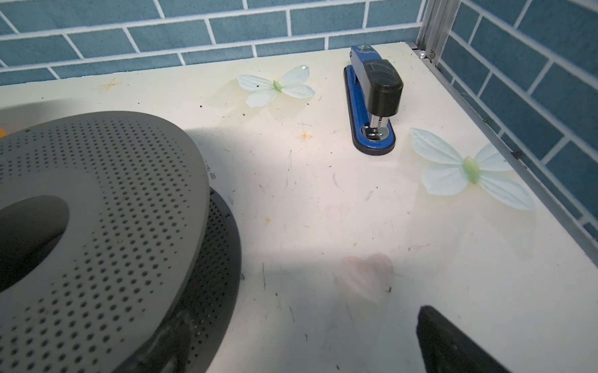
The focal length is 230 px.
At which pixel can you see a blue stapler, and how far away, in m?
[371, 100], 0.203 m

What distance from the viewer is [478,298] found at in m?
0.145

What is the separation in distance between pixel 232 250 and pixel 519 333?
0.190 m

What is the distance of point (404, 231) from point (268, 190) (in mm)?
118

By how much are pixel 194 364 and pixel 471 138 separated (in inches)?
11.59

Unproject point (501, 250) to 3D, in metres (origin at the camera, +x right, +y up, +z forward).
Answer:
(0.147, -0.044, 0.163)

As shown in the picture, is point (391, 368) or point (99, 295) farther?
point (391, 368)

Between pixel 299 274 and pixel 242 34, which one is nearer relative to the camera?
pixel 299 274

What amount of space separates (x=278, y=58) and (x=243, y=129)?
0.164m

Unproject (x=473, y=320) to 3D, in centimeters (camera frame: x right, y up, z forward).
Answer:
(10.8, -7.8, 13.8)

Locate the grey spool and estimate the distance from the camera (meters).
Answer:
(88, 223), 0.118 meters

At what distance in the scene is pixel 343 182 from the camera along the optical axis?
20.8 centimetres

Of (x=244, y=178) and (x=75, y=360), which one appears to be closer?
(x=75, y=360)

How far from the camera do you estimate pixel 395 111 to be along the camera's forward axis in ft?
0.652

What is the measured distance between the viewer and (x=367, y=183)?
0.205m

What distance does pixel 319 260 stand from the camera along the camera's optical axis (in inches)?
6.55

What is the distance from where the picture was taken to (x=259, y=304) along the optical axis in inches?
5.96

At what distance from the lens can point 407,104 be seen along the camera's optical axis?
272 mm

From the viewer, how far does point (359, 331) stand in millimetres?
139
